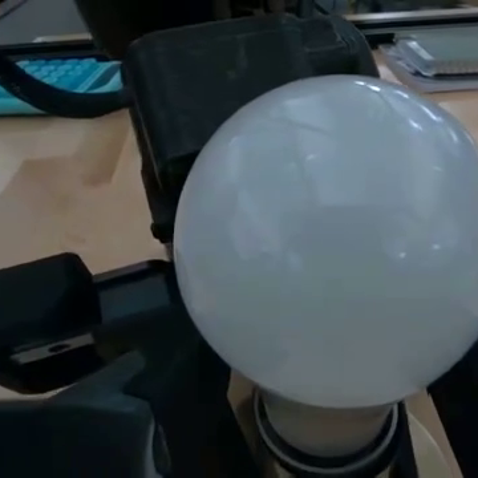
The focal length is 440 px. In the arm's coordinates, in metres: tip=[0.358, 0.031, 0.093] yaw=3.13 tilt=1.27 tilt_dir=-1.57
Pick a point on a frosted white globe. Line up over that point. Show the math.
Frosted white globe: pixel (340, 239)
Spot straight below the gripper: (325, 316)
Error right in the picture ≈ 0.000 m
Error up in the picture ≈ -0.026 m (as if seen from straight overhead; perspective puts the point's pixel above the landing spot)
Picture right, in the arm's axes = (cos(yaw), sin(yaw)) = (cos(3.13), sin(3.13)) = (-1.000, 0.012)
Picture up, in the arm's axes = (-sin(yaw), cos(yaw)) = (-0.012, -1.000)
Move = error right × picture right + error up × picture up = 0.000 × (-1.000, 0.012) + (-0.026) × (-0.012, -1.000) = (0.000, 0.026) m
New position = tip + move = (0.358, 0.031) + (0.000, 0.026) = (0.358, 0.057) m
Distance to move = √(0.000² + 0.026²) = 0.026 m
Lined up before the move (within 0.02 m)? 0.026 ≥ 0.02, so no
